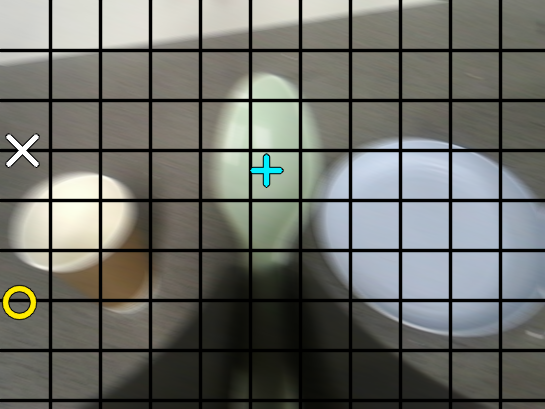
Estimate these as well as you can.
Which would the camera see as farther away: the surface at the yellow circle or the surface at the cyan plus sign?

The surface at the yellow circle.

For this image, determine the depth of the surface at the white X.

About 552 millimetres.

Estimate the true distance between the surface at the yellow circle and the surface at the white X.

About 216 millimetres.

